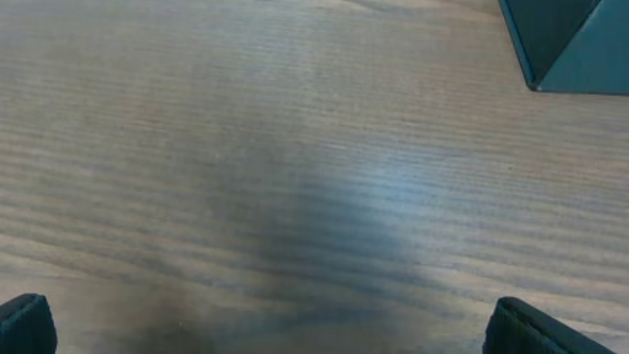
The distance from the camera to the point at (406, 270) is 20.8 cm.
The distance from the camera to the point at (301, 237) is 21.0 cm.
The distance from the camera to the point at (87, 129) is 22.5 cm.
